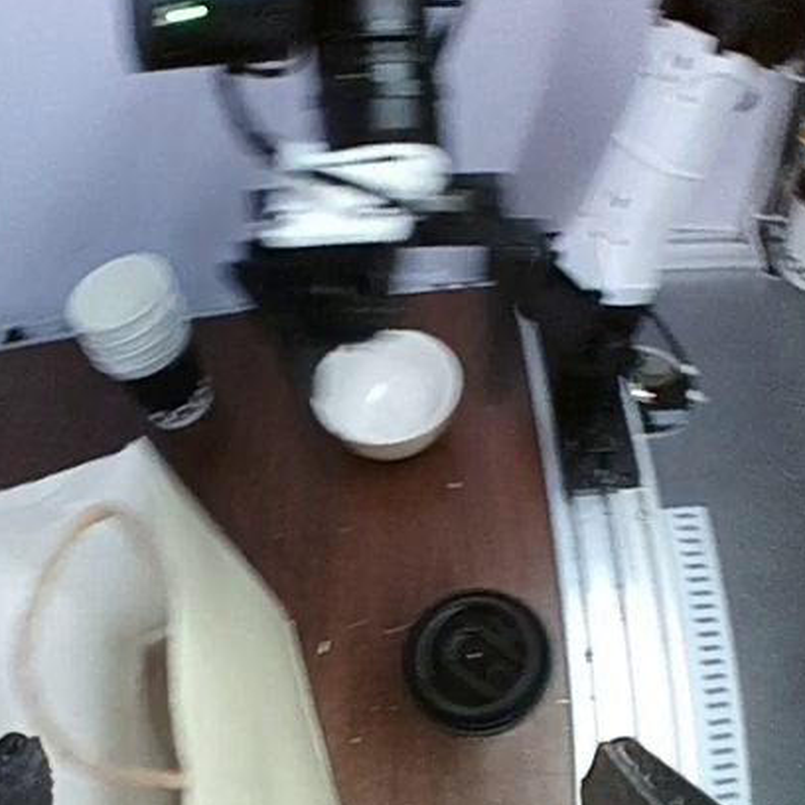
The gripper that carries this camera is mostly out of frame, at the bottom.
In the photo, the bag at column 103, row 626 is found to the left of the gripper.
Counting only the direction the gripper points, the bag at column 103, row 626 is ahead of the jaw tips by 10 in.
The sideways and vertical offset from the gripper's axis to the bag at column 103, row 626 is 5 in to the left and 7 in down.
